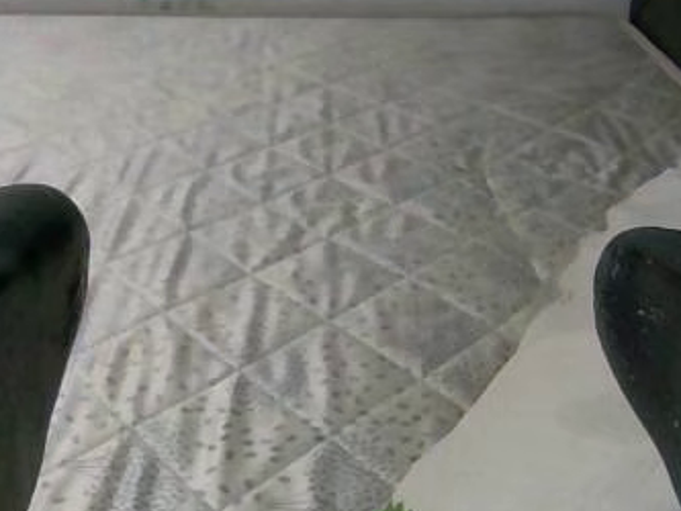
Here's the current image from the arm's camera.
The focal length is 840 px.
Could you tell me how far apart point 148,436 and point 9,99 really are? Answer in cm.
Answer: About 62.2 cm, straight-line.
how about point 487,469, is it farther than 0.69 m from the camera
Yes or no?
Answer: no
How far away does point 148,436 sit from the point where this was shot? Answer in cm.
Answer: Its depth is about 57.7 cm.
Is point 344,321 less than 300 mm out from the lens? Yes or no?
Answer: no
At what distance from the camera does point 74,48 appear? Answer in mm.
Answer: Approximately 1176 mm.
